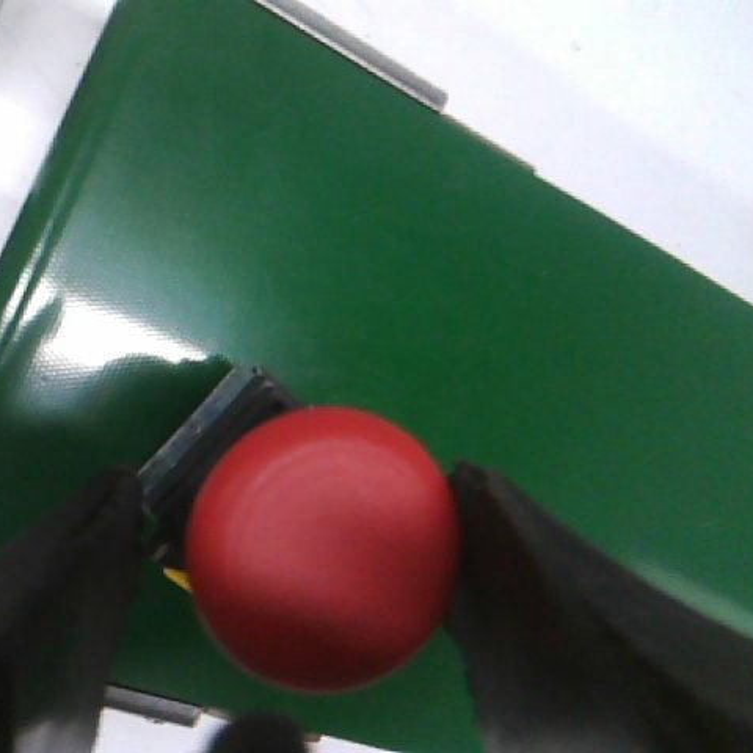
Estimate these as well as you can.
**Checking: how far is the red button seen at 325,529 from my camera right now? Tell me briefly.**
Estimated at 10.7 cm.

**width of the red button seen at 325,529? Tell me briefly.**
Around 4.0 cm across.

